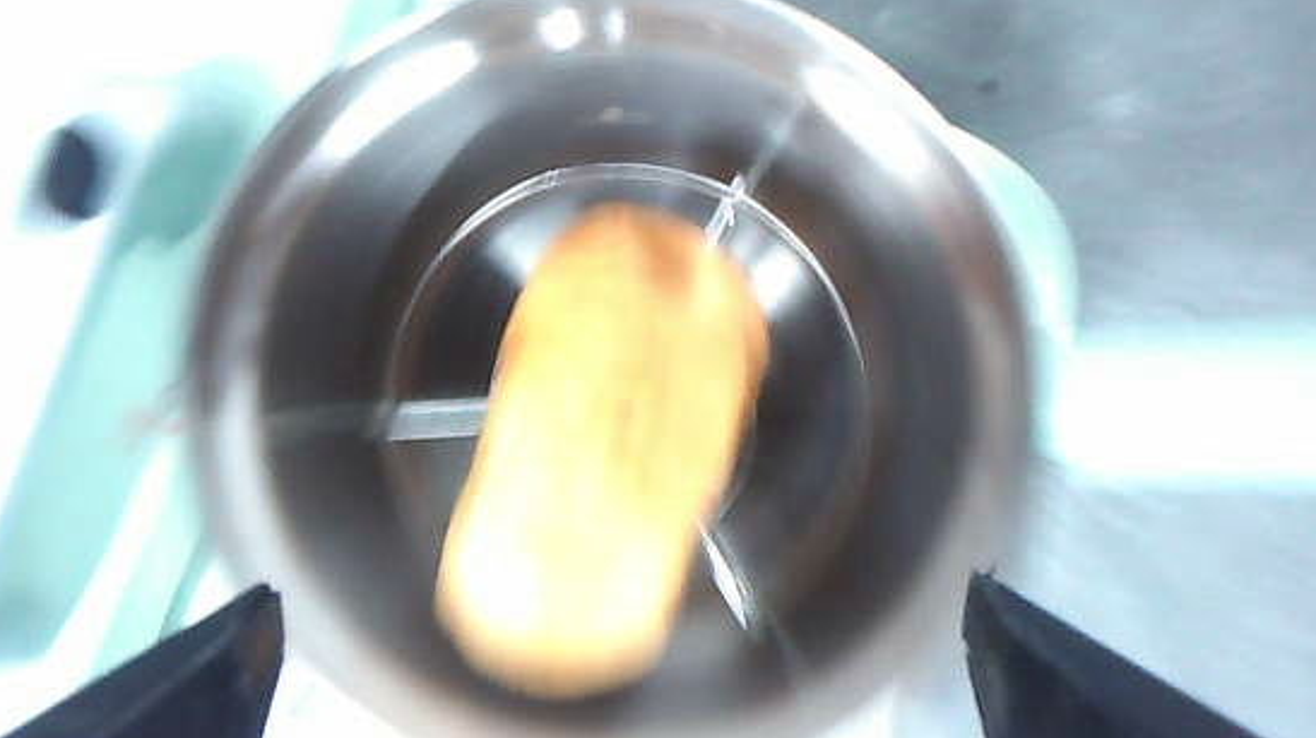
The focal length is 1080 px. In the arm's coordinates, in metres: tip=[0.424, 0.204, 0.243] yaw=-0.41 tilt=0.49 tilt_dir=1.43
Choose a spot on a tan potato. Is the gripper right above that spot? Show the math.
Tan potato: at (597, 450)
Going straight down, the gripper lands at: (682, 560)
Error right in the image ≈ -0.015 m
Error up in the image ≈ 0.020 m
Image right, in the arm's axes = (cos(yaw), sin(yaw)) = (cos(-0.41), sin(-0.41)) = (0.917, -0.399)
Image up, in the arm's axes = (-sin(yaw), cos(yaw)) = (0.399, 0.917)
Move = error right * image right + error up * image up = -0.015 * (0.917, -0.399) + 0.020 * (0.399, 0.917) = (-0.006, 0.024) m
New position = tip + move = (0.424, 0.204) + (-0.006, 0.024) = (0.418, 0.228) m
Distance to move = sqrt((-0.006)^2 + 0.024^2) = 0.025 m
Lined up (within 0.02 m)? 0.025 >= 0.02, so no
